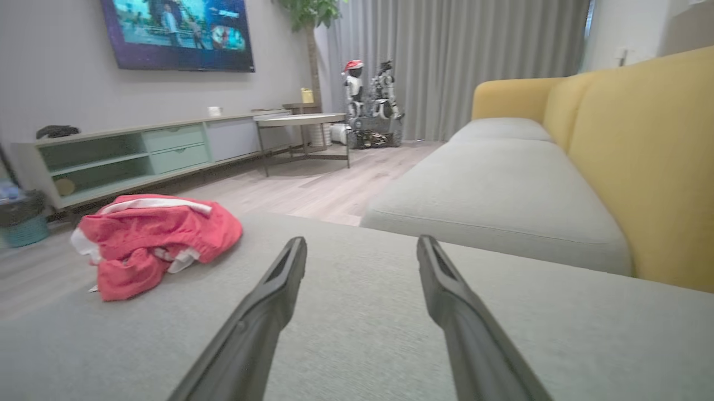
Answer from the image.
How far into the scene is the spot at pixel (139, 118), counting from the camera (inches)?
It's about 78.9 in away.
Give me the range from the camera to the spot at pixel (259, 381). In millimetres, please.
66 mm, roughly.
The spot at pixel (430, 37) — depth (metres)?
It's 3.264 m away.
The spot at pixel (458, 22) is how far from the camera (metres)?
Roughly 3.085 m from the viewpoint.
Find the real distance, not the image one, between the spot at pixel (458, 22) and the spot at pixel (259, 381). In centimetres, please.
It comes to 400.1 cm.
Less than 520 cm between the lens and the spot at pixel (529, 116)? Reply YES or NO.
YES
